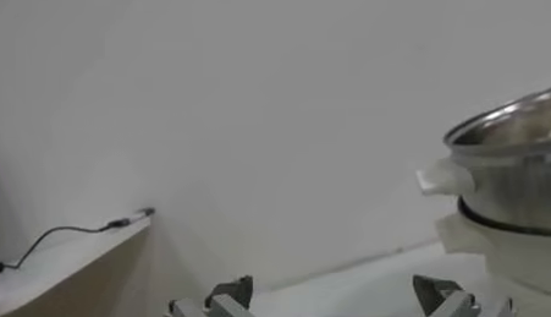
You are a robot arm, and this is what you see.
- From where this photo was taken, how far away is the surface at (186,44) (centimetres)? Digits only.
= 71.8
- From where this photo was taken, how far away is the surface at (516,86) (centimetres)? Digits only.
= 63.9
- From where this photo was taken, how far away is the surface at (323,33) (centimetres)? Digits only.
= 67.9
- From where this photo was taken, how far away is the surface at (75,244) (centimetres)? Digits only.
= 68.0
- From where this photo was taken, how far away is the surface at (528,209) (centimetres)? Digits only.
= 27.7
